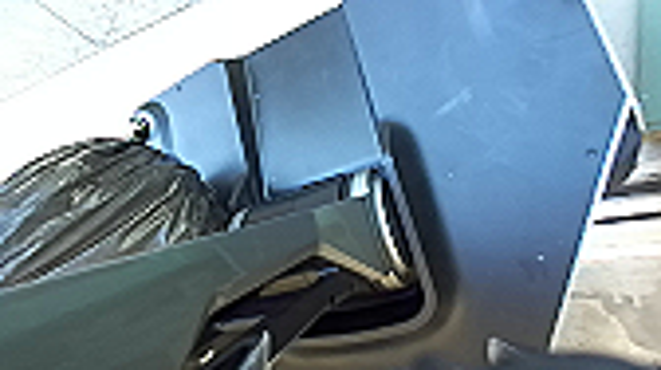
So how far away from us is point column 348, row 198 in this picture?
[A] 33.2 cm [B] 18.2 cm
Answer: A
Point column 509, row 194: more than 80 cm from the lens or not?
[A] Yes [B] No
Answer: B
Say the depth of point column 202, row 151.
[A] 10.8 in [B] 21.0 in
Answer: B
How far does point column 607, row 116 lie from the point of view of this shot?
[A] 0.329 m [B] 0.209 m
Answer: A
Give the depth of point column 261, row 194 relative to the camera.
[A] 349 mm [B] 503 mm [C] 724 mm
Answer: B
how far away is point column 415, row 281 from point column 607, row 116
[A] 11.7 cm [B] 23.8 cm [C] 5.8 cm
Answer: B
